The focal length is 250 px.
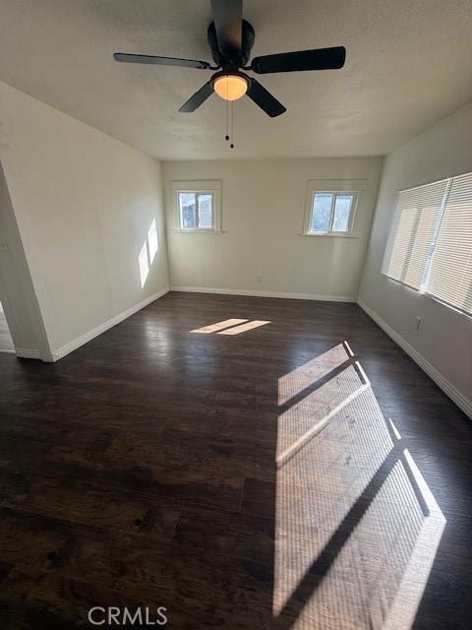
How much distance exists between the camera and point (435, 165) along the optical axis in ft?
8.72

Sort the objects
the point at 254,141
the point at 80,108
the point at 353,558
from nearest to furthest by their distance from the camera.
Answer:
the point at 353,558, the point at 80,108, the point at 254,141

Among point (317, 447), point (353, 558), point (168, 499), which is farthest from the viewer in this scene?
point (317, 447)

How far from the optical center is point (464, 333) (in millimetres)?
2127

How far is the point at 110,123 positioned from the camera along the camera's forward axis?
2795 mm

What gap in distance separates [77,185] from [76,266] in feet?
2.96

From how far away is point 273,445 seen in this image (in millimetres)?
1691

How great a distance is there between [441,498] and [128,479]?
179 centimetres

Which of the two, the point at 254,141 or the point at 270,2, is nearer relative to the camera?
the point at 270,2

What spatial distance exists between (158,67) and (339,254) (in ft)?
12.5

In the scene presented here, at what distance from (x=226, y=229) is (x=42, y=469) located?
169 inches

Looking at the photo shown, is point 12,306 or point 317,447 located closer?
point 317,447

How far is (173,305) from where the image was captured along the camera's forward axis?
446 centimetres

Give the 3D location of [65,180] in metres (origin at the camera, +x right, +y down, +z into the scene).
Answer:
(-1.82, -1.43, 2.62)

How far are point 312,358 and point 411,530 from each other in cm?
166

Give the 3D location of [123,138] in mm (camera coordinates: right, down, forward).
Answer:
(-1517, -2378, 3314)

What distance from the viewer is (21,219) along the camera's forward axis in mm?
2205

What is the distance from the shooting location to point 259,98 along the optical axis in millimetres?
1676

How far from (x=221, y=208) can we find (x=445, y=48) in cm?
352

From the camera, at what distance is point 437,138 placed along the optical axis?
262 centimetres

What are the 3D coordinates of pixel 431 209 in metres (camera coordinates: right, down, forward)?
(2.15, -1.16, 2.71)

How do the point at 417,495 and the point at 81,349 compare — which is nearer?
the point at 417,495

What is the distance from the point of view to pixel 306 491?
1.40m
